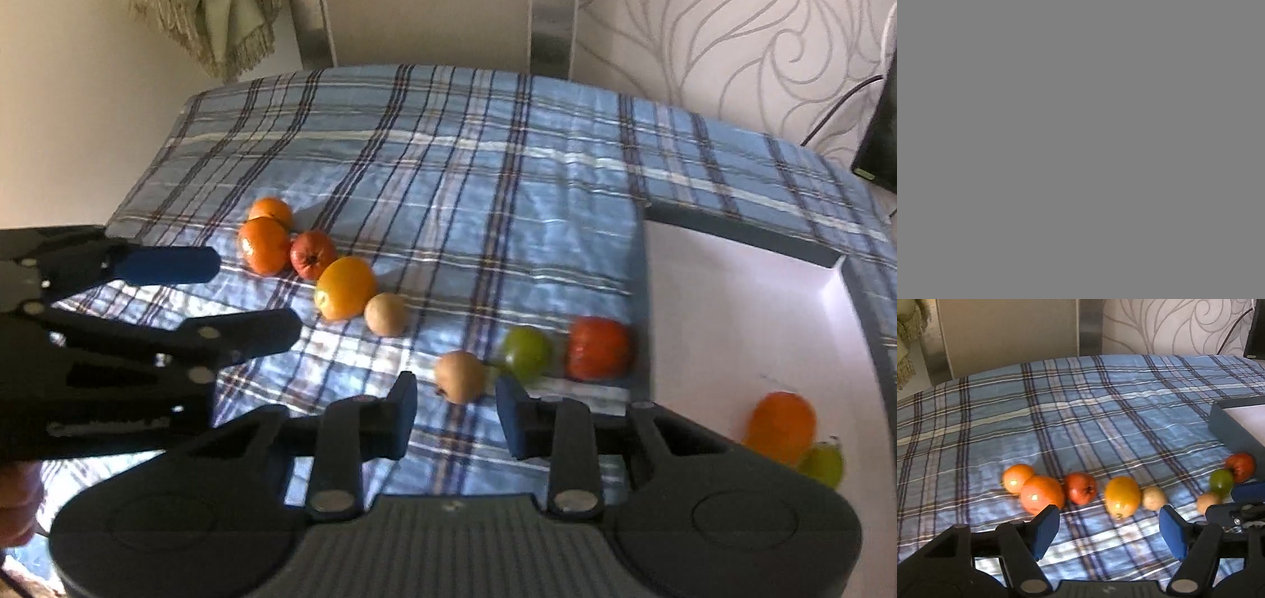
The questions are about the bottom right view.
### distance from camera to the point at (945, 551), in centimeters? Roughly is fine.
8 centimeters

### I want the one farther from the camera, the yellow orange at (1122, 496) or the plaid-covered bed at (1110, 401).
the plaid-covered bed

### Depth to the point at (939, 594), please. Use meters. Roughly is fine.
0.05 meters

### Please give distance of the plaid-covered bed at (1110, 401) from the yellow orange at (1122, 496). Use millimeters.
197 millimeters

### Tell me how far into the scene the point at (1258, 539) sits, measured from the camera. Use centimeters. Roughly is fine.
7 centimeters

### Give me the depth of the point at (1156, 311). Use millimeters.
563 millimeters

